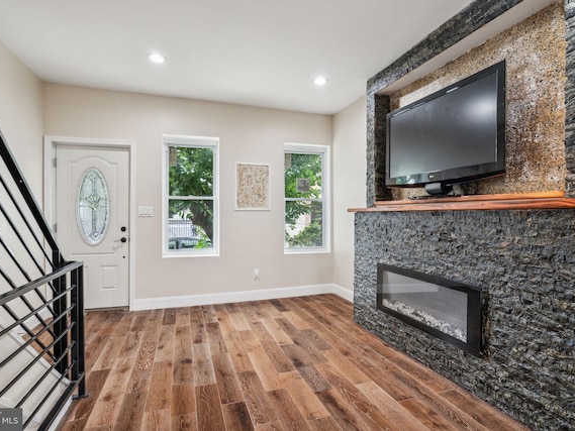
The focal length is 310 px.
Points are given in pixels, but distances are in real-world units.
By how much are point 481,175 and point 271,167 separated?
2.62m

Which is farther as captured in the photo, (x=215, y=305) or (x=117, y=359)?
(x=215, y=305)

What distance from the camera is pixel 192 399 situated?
1918 mm

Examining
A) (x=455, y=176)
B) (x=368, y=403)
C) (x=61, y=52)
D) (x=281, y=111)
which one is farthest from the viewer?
(x=281, y=111)

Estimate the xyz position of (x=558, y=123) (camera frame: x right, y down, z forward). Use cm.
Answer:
(159, -54, 187)

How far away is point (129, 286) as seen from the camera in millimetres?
3628

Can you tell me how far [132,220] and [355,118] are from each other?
304cm

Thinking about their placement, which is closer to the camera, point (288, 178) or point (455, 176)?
point (455, 176)

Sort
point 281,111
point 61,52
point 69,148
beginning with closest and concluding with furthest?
1. point 61,52
2. point 69,148
3. point 281,111

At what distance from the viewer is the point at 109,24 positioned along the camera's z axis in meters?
2.32

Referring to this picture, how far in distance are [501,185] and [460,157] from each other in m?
0.33

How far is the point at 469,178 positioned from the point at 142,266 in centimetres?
348

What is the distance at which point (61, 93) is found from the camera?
11.1 ft

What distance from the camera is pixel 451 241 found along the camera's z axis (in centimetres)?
221

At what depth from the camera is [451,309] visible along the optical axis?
2.21 metres

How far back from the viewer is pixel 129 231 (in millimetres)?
3614

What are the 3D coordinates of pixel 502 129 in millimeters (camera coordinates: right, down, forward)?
(1353, -541, 1988)

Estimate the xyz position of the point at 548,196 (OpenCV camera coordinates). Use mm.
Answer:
(1439, -106, 1755)

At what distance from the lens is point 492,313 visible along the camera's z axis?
6.28 feet

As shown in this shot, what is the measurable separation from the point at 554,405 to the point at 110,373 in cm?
271

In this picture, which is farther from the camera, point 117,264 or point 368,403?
point 117,264

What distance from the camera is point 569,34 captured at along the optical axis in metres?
1.65

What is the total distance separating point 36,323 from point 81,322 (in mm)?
1931
